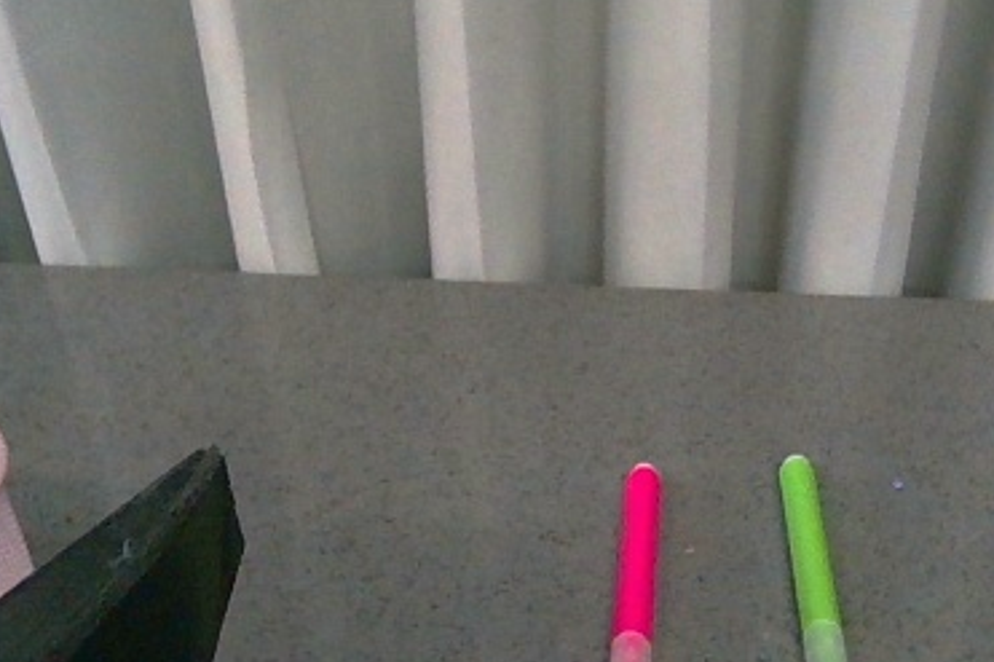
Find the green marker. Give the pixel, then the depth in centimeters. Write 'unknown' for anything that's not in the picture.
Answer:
(807, 588), 43 cm
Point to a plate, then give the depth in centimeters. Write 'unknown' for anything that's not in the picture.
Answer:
unknown
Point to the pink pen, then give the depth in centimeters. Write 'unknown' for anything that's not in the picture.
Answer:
(633, 593), 42 cm
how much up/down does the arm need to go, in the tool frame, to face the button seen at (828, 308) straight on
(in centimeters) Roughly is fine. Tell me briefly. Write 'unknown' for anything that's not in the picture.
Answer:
unknown
